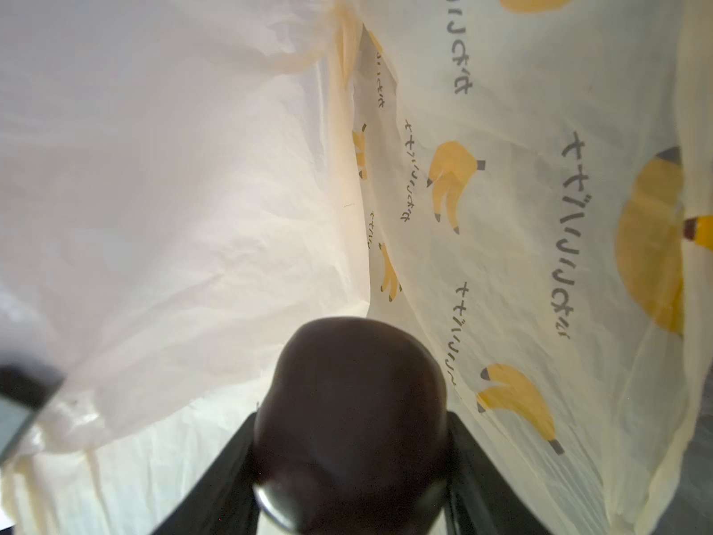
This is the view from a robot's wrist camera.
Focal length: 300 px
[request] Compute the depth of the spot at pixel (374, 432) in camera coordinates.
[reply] 3.1 inches
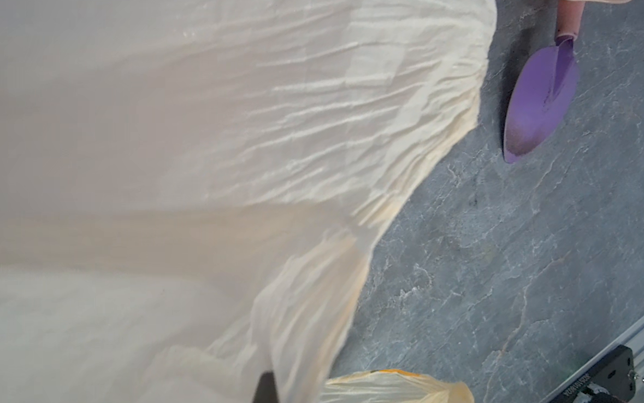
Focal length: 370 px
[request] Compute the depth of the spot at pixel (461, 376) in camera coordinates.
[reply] 15.3 inches
